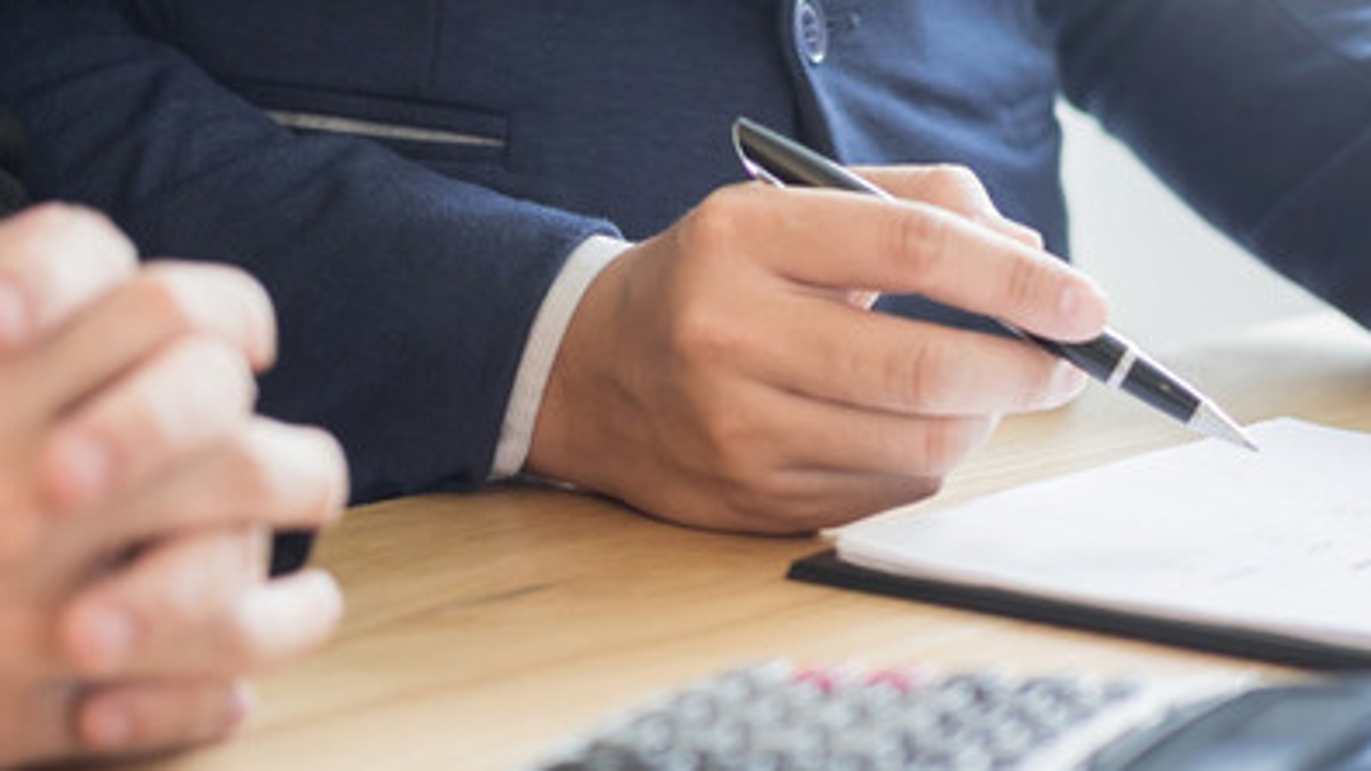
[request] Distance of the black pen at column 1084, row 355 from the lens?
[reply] 68.6 centimeters
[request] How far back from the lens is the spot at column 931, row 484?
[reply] 71.2 centimeters
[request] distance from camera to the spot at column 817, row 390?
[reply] 68.9 centimeters
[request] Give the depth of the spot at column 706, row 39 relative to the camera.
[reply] 87.5 centimeters
